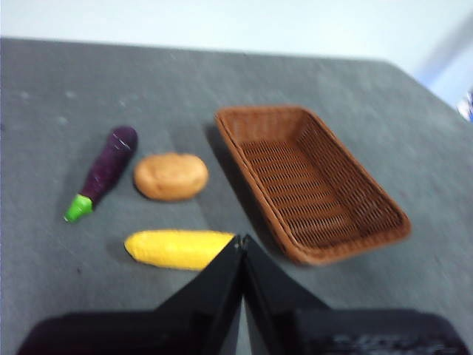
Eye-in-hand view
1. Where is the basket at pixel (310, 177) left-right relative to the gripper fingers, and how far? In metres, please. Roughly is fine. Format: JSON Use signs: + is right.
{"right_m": 0.11}
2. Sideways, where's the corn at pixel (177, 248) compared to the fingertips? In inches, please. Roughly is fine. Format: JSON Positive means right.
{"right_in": -3}
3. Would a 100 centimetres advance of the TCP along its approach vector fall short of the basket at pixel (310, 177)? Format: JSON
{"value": false}
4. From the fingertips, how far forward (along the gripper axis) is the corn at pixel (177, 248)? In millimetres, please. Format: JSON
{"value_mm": 197}
